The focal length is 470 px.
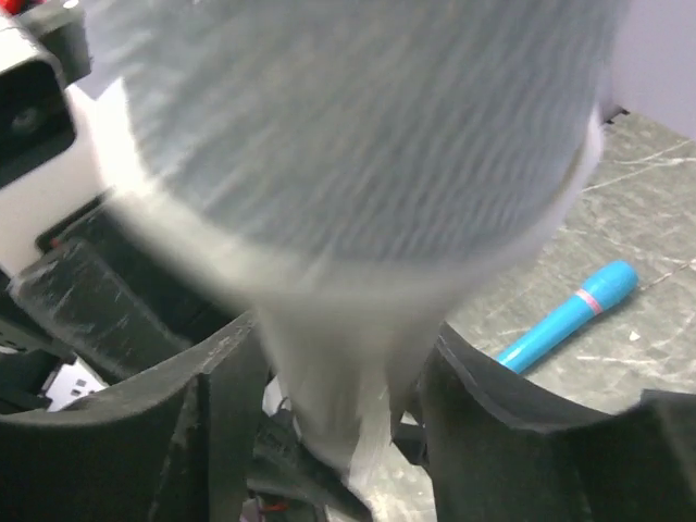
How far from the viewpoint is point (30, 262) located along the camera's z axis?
147mm

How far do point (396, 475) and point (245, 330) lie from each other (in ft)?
1.750

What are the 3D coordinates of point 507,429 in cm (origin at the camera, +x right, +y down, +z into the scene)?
(2.0, 2.1, 5.9)

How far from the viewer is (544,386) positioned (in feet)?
1.860

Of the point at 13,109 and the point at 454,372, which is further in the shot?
the point at 13,109

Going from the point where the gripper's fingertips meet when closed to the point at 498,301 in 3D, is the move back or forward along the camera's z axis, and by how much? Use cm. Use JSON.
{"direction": "forward", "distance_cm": 52.0}

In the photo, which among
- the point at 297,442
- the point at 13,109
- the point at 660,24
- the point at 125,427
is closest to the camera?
the point at 125,427

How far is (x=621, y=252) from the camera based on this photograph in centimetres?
62.3

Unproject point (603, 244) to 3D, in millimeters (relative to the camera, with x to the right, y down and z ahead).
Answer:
(355, -23, 644)

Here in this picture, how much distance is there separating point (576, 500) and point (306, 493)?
0.122 m

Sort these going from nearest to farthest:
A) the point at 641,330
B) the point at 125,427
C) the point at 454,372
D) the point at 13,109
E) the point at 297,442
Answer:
the point at 125,427, the point at 454,372, the point at 13,109, the point at 297,442, the point at 641,330

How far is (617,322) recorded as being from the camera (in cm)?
57.1

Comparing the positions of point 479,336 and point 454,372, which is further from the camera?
point 479,336

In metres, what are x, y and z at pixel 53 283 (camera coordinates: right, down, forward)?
(-0.082, 0.006, 0.132)

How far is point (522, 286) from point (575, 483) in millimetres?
658

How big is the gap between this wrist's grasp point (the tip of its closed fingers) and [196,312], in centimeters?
5.4

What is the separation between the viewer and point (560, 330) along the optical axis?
570mm

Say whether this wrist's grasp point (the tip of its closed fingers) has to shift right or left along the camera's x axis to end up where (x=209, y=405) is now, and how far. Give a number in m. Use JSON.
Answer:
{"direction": "left", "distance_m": 0.026}

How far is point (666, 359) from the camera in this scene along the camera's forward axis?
0.520m

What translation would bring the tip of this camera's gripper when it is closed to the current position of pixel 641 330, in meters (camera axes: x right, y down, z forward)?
(0.352, 0.064, 0.402)

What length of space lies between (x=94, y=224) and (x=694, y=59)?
749 millimetres

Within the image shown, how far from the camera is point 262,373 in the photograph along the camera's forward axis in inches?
5.62

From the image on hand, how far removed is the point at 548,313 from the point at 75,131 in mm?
604

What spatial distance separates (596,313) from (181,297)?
1.798 feet

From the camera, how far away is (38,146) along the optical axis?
0.136 metres

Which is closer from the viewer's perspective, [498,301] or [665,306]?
[665,306]

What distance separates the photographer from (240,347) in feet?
0.392
